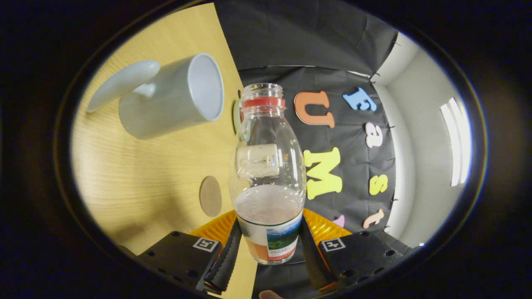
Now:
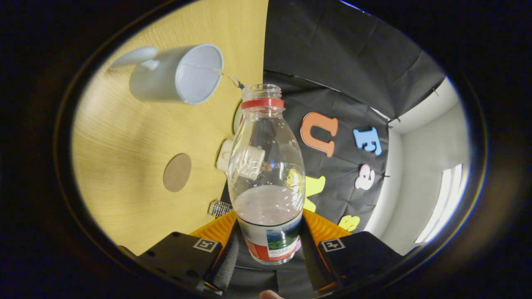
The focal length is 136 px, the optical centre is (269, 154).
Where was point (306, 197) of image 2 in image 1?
[328, 174]
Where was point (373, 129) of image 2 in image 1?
[360, 89]
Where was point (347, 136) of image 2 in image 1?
[340, 103]
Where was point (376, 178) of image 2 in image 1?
[383, 131]
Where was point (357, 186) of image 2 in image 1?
[370, 145]
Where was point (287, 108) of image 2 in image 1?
hidden
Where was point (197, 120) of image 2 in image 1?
[204, 138]
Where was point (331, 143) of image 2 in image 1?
[329, 114]
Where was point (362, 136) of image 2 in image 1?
[353, 98]
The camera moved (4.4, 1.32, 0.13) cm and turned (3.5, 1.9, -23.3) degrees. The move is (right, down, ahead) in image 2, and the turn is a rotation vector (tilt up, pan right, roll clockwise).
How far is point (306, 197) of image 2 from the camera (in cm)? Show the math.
In image 1: (328, 174)
Lens distortion: too large to triangulate
Depth by eye ~ 86.0 cm
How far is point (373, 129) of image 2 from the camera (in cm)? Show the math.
In image 1: (360, 89)
Lens distortion: too large to triangulate
Depth by eye ~ 103.6 cm
